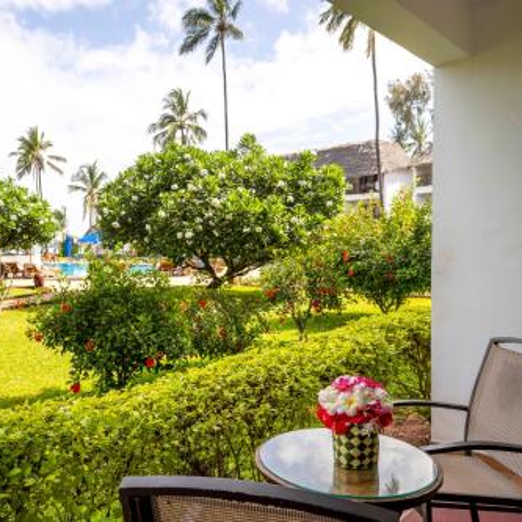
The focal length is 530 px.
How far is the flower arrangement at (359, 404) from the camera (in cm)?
194.6
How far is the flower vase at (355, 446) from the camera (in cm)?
194.6
